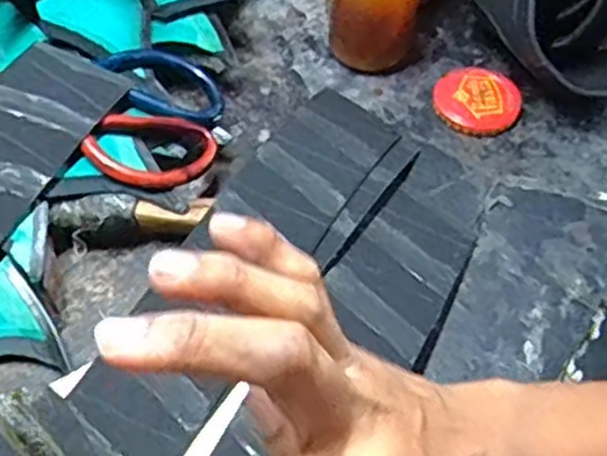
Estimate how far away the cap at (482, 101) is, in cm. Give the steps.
Edge pixels: (431, 101), (522, 101)
True size ≈ 6.4 cm
Size in the image = 522 - 431 = 91 px
Focal length ≈ 760 px
Depth = focal length * true size / size in the image = 760 * 6.4 / 91 = 53.5 cm
